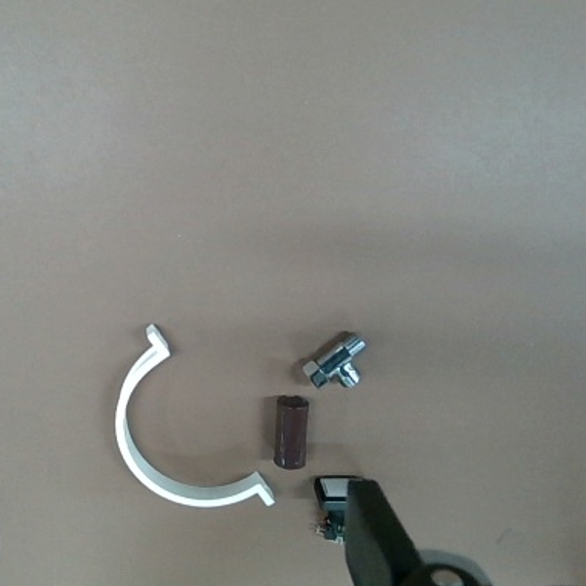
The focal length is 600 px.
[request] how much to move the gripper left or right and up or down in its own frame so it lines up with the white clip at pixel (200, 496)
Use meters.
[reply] 0.003 meters right; 0.166 meters down.
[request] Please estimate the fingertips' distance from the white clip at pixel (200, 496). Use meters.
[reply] Roughly 0.413 meters.
